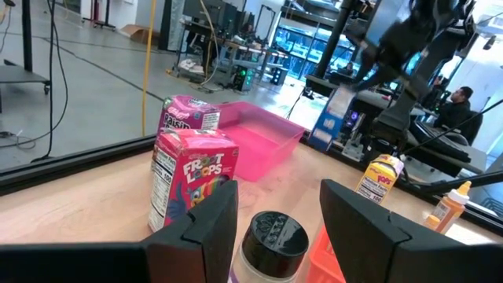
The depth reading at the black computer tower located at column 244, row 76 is 480.4cm.
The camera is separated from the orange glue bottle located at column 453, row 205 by 38.9cm.
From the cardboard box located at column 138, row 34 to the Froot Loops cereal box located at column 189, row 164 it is 646.9cm.
